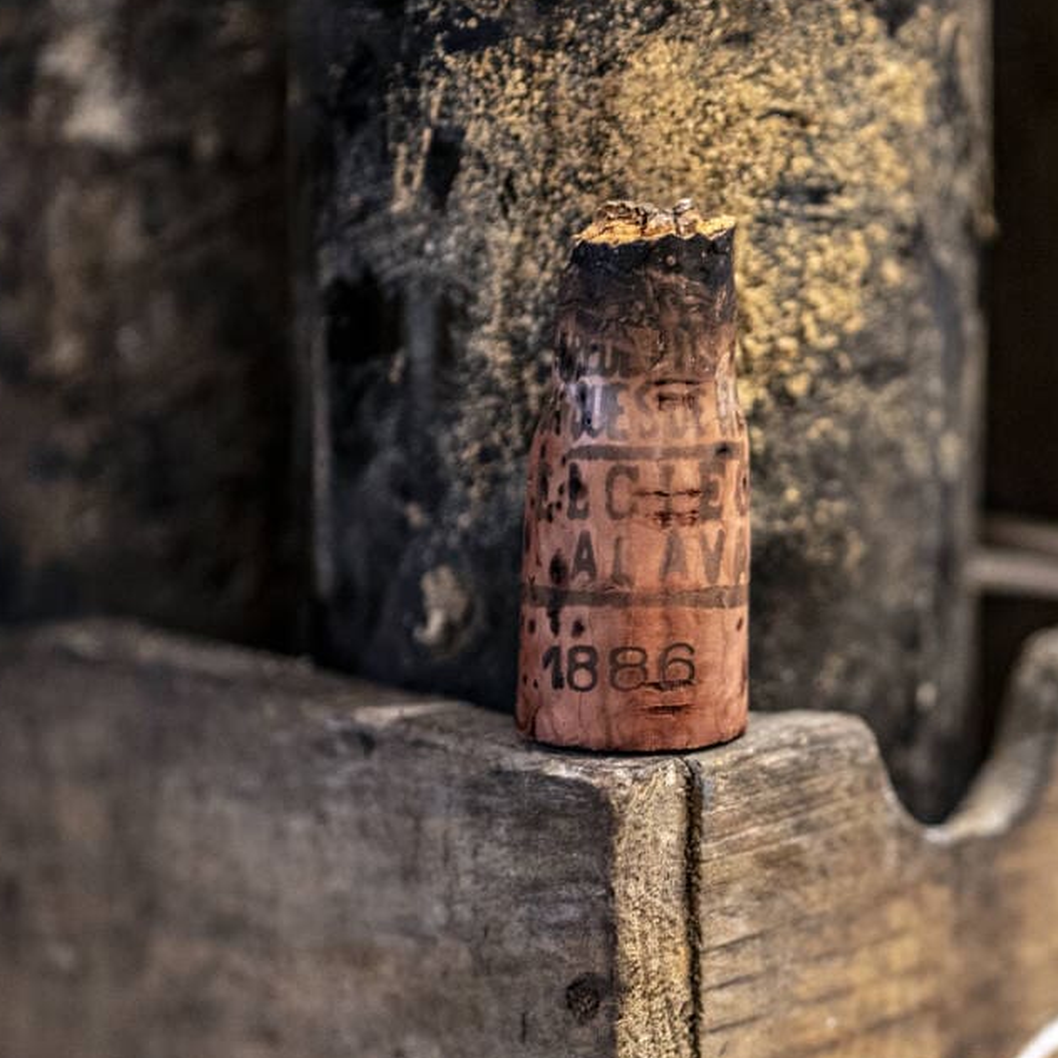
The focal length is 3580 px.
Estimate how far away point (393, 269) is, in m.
0.354
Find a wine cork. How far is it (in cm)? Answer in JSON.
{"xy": [639, 495], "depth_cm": 33.0}
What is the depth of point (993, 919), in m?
0.381
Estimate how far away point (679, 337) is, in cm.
32.9
